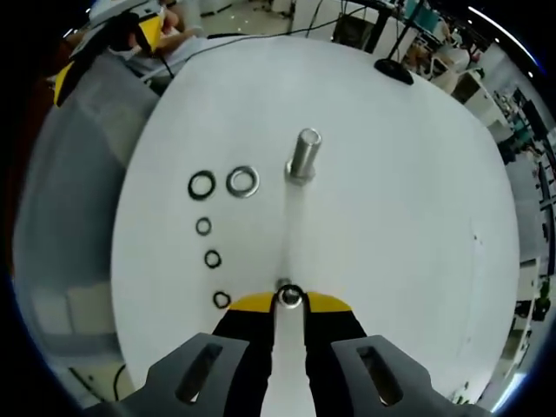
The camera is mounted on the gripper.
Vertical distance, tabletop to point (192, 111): 0in.
